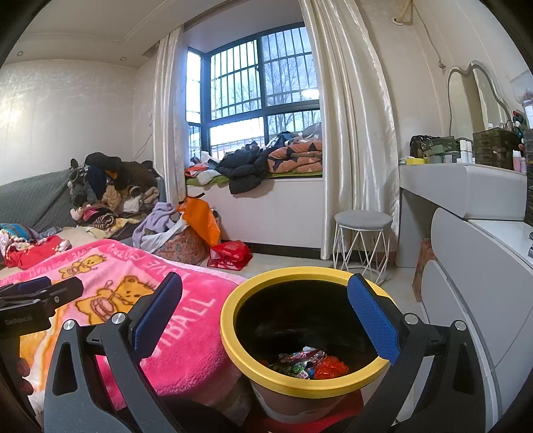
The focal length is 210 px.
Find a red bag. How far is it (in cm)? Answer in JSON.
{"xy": [230, 255], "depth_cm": 159.0}
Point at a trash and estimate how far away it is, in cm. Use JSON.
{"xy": [310, 365], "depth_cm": 34.3}
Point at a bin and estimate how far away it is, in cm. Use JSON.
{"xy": [300, 388], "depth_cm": 14.5}
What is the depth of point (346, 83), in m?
1.065
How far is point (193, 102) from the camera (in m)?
2.365
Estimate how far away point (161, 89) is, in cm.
163.7
